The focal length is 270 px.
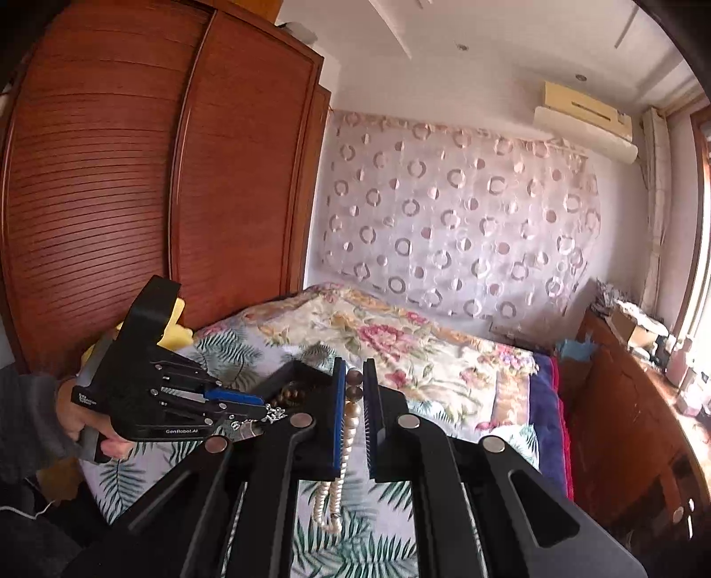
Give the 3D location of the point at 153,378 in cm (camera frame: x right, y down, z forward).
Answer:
(-16.4, 6.4, 17.3)

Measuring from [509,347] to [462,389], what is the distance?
21.89 inches

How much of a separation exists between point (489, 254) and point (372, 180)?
112.7 centimetres

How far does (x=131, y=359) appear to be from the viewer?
14.1 centimetres

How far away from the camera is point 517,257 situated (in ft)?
5.849

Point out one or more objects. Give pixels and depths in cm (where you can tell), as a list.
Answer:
- box (293, 378): 46.9 cm
- long pearl necklace (344, 444)
- wardrobe (133, 200): 67.7 cm

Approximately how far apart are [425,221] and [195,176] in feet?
5.536

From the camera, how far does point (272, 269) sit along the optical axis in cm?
145.7

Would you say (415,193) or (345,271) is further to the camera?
(345,271)

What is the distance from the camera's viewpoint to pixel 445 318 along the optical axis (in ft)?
7.163

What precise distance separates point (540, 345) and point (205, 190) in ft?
7.833

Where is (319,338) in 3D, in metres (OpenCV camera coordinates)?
(-0.153, 0.166, 1.180)

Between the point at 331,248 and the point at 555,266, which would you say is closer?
the point at 555,266

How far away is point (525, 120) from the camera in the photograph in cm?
143.7

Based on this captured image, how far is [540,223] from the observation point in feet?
5.314

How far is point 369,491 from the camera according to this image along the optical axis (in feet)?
0.965

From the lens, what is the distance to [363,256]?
93.40 inches

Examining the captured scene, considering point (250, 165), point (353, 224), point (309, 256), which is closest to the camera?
point (250, 165)
